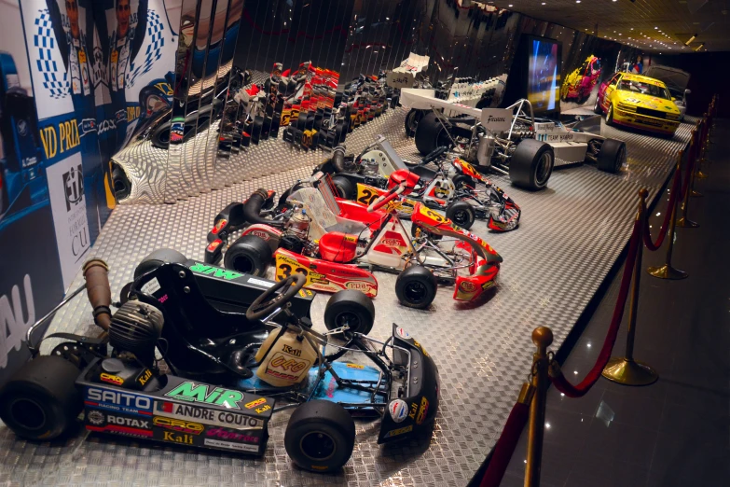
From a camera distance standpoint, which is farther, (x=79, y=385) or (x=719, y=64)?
(x=719, y=64)

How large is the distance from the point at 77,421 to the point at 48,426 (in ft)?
0.56

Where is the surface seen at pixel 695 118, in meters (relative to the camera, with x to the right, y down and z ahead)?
(12.69, -4.81, 22.47)

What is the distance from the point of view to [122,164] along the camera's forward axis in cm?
527

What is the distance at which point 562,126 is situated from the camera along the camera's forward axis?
10.4 m

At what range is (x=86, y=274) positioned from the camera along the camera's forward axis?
11.1 ft

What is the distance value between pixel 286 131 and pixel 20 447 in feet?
19.1

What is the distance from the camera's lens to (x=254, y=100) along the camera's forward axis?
23.1 feet

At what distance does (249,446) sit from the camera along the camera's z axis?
2.82 meters

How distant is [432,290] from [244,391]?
1.86 metres

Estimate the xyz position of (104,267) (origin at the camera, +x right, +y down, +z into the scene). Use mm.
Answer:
(-1534, 140, 3455)

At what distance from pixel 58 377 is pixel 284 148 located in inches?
217

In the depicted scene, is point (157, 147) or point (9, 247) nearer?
point (9, 247)

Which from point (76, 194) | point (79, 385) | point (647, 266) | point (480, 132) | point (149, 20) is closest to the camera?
point (79, 385)

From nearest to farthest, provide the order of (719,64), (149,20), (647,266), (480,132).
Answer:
(149,20) < (647,266) < (480,132) < (719,64)

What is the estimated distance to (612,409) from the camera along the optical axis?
147 inches

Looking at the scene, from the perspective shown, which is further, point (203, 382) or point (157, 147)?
point (157, 147)

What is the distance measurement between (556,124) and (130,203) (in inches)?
293

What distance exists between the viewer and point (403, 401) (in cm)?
298

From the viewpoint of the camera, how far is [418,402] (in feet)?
9.97

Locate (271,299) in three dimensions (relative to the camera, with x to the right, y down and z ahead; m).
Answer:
(-0.58, 0.34, 3.63)

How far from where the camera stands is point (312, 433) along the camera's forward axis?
2768 mm

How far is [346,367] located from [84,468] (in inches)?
57.5
